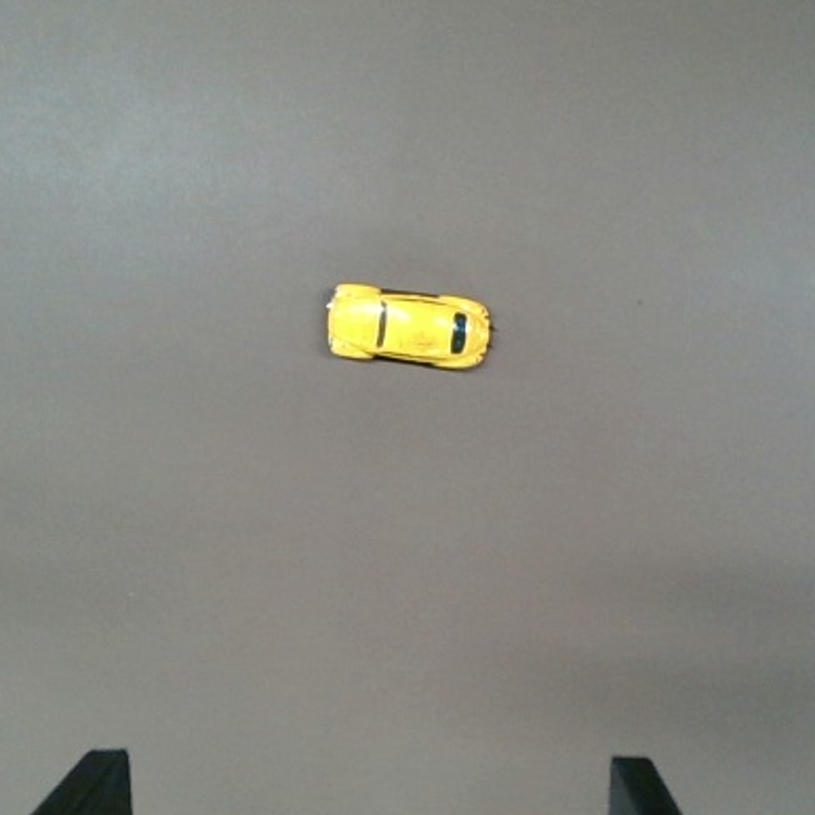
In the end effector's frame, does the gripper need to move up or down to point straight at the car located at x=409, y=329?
Up
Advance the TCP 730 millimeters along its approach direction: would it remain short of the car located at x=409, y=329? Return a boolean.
False
